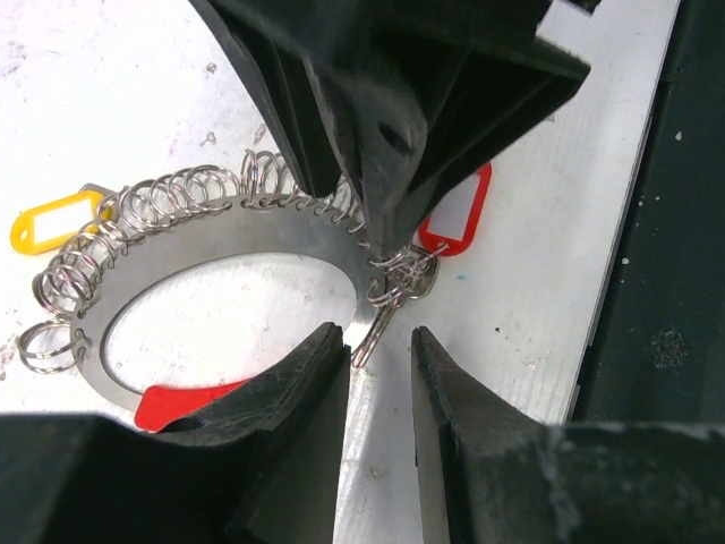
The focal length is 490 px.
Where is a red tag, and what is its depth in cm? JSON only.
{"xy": [450, 226], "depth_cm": 19.6}
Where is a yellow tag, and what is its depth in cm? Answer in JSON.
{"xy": [50, 223], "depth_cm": 21.8}
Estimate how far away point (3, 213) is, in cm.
22.3
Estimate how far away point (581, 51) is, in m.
0.21
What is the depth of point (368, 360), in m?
0.19
